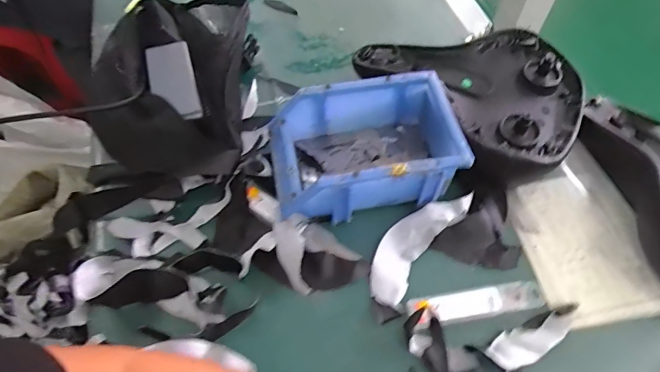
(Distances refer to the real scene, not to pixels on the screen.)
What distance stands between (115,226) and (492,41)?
45.5cm

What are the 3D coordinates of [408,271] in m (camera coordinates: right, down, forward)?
(0.074, 0.081, 0.408)

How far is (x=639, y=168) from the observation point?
1.367 ft

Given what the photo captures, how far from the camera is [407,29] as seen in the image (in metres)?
0.721

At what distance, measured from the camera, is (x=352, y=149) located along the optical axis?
1.566 ft

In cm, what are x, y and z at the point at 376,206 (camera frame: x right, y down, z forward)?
(4.7, 2.1, 44.1)

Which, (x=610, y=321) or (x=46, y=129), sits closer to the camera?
(x=610, y=321)

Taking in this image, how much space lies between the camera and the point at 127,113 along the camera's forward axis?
0.440 m

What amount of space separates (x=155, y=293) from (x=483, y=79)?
40.1cm

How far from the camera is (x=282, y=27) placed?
2.011 ft

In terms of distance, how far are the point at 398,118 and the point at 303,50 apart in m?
0.192

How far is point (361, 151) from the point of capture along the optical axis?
1.562ft

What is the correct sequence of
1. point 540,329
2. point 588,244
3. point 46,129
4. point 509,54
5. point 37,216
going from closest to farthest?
point 540,329 → point 588,244 → point 509,54 → point 37,216 → point 46,129

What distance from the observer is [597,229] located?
437mm

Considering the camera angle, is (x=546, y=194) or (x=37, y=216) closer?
(x=546, y=194)

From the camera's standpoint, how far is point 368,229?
43.8 cm

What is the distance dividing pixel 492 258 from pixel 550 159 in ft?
0.375

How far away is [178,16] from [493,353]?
559 millimetres

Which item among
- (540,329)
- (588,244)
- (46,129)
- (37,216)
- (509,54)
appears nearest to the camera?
(540,329)

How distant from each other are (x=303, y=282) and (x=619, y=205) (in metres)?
0.342

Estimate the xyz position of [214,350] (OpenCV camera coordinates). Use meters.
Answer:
(-0.097, 0.139, 0.363)

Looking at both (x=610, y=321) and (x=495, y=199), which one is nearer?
(x=610, y=321)

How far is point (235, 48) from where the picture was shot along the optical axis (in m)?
0.428
